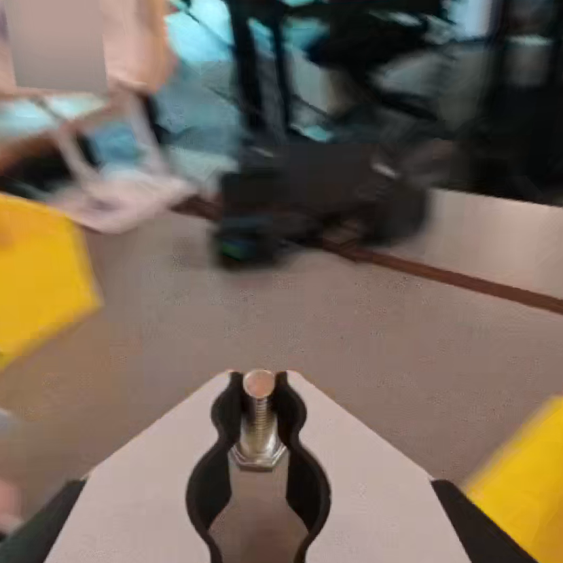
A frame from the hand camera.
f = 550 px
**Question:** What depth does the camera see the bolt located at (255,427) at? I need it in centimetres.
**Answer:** 13 centimetres.

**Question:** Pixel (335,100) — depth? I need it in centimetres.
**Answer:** 304 centimetres.

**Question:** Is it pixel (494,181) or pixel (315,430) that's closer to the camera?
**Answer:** Pixel (315,430).

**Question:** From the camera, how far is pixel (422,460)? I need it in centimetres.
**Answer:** 35 centimetres.

